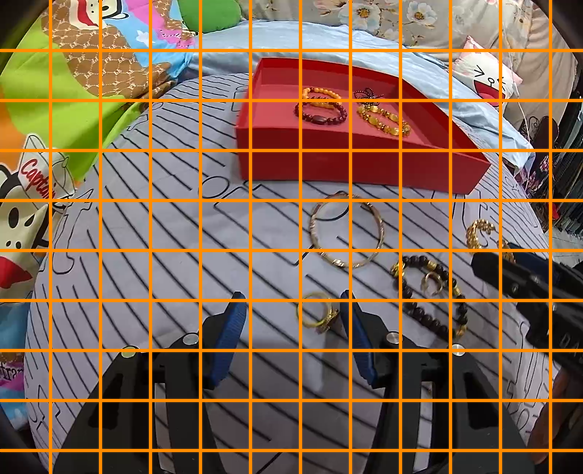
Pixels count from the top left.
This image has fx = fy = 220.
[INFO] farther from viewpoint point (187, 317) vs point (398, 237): point (398, 237)
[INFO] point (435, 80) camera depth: 44.8 centimetres
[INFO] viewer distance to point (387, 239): 15.7 centimetres
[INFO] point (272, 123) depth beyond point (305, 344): 11.0 centimetres
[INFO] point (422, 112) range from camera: 25.1 centimetres
